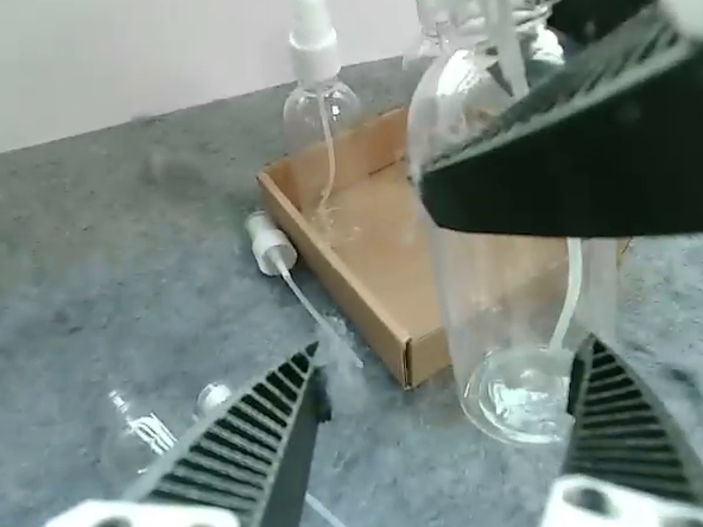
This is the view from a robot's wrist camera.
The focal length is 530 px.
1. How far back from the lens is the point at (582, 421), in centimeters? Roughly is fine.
~9 cm
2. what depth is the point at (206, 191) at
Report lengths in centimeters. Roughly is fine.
~37 cm
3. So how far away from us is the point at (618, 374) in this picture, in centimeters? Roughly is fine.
~11 cm
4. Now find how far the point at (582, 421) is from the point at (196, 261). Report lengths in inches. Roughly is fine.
~11 in
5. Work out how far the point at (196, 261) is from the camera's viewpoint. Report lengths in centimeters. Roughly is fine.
~33 cm
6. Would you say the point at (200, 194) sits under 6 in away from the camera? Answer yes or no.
No
